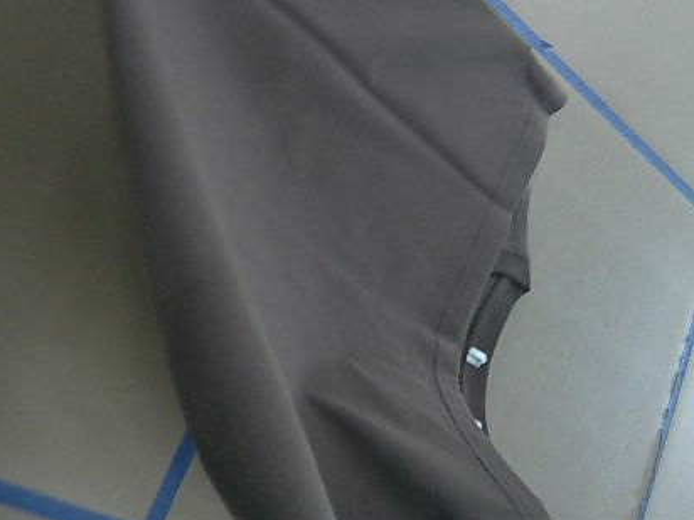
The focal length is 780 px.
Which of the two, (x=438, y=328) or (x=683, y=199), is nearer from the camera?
(x=438, y=328)

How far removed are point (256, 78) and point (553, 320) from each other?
282 mm

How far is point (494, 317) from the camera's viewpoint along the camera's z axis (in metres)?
0.525

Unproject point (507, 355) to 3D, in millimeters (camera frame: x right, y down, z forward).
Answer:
(109, 66, 538)

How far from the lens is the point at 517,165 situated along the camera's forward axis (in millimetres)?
537

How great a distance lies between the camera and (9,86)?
13.78 inches

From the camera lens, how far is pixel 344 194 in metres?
0.452

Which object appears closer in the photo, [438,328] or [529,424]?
[438,328]

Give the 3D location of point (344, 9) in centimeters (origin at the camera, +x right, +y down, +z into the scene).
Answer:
(-0.2, -14.4, 45.1)

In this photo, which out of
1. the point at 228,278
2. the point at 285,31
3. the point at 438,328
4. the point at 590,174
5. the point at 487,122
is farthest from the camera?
the point at 590,174

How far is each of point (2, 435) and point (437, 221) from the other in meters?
0.276

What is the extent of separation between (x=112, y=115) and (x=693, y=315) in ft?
1.687

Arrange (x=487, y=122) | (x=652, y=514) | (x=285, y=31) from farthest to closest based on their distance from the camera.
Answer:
(x=652, y=514) → (x=487, y=122) → (x=285, y=31)

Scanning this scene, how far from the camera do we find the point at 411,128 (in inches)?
18.89

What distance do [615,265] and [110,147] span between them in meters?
0.400

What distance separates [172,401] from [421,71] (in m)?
0.249

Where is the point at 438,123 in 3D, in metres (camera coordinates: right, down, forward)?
(0.057, -0.085, 0.494)

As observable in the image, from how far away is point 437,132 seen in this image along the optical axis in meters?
0.494

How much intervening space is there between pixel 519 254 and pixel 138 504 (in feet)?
0.980

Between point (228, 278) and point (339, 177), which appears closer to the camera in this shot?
point (228, 278)

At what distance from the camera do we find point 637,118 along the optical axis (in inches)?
24.71

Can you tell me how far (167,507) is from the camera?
0.390 m

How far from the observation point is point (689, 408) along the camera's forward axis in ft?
2.185
